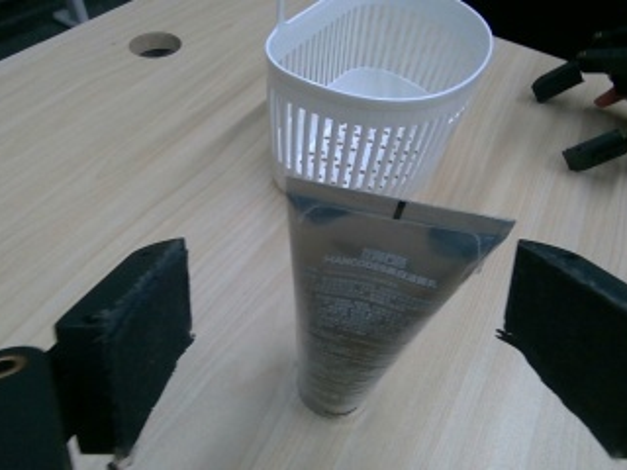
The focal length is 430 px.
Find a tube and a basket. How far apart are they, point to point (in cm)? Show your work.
Tube: pixel (388, 251), depth ≈ 11.6 cm
Basket: pixel (379, 61), depth ≈ 35.6 cm
Difference in the image plane ≈ 15.4 cm
Depth difference = 35.6 − 11.6 = 24.0 cm
Total distance = √(difference in the image plane² + depth difference²) = √(15.4² + 24.0²) = 28.5 cm
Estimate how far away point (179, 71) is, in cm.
39.0
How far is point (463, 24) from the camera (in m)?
0.292
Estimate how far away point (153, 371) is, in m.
0.078
